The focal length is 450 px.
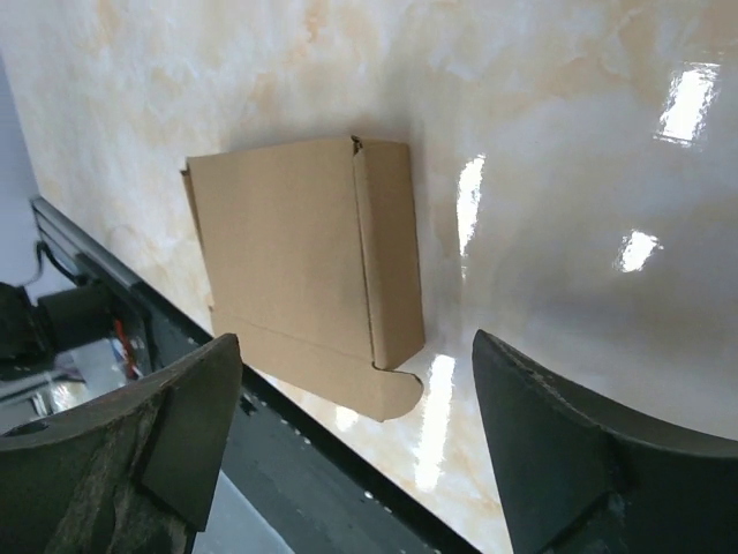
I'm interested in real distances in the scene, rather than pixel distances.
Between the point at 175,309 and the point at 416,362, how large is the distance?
27.2 cm

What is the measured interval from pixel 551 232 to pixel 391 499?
173mm

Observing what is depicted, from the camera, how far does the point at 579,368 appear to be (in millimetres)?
144

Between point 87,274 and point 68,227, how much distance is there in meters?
0.087

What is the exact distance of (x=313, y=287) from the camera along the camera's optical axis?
0.184m

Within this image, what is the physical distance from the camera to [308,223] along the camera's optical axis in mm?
176

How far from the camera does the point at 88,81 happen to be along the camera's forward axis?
370mm

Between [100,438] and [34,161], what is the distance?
681 mm

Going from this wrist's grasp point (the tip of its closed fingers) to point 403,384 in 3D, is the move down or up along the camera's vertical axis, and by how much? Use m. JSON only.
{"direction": "down", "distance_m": 0.019}

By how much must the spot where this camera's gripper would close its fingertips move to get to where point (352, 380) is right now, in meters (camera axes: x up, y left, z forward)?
(-0.020, 0.003, 0.033)

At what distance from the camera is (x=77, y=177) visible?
46.9 centimetres

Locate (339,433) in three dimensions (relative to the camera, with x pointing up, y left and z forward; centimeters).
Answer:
(-8.6, 1.7, 25.5)

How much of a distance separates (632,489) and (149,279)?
1.367 feet

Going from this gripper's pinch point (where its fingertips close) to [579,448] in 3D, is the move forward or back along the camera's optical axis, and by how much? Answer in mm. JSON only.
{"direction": "back", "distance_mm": 71}

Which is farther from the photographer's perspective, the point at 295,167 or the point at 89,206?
the point at 89,206

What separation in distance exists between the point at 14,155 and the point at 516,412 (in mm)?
767

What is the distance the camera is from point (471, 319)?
0.168 metres

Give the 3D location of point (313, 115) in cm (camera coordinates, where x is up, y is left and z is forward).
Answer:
(7.1, 2.4, 19.5)

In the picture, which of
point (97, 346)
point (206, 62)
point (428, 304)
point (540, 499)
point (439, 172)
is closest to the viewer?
point (540, 499)

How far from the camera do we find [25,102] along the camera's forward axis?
1.736 ft

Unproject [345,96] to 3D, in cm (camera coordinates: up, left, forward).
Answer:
(7.3, 0.9, 17.9)

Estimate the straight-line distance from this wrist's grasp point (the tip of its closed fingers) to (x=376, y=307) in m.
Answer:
0.019

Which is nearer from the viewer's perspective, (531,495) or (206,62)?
(531,495)

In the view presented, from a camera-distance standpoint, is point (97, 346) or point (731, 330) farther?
point (97, 346)

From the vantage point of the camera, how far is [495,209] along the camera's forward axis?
0.148 m

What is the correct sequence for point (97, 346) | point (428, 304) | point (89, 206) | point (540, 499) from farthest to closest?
point (97, 346), point (89, 206), point (428, 304), point (540, 499)

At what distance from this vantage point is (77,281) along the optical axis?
1.739ft
